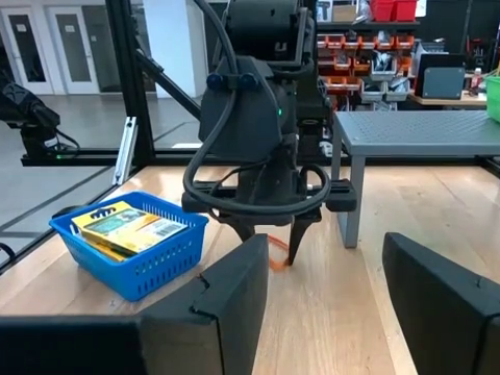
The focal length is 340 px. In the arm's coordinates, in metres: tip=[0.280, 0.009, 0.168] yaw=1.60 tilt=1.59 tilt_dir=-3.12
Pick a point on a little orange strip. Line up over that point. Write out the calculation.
Little orange strip: at (278, 248)
Spot straight below the gripper: below the picture
Error right in the picture ≈ -0.029 m
Error up in the picture ≈ 0.282 m
Picture right, in the arm's axes = (cos(yaw), sin(yaw)) = (cos(1.60), sin(1.60)) = (-0.029, 1.000)
Picture up, in the arm's axes = (-sin(yaw), cos(yaw)) = (-1.000, -0.029)
Move = error right × picture right + error up × picture up = -0.029 × (-0.029, 1.000) + 0.282 × (-1.000, -0.029) = (-0.281, -0.037) m
Target = tip + move = (0.280, 0.009) + (-0.281, -0.037) = (-0.001, -0.028) m
Distance to move = √((-0.281)² + (-0.037)²) = 0.283 m
Lined up already (within 0.02 m)? 0.283 ≥ 0.02, so no
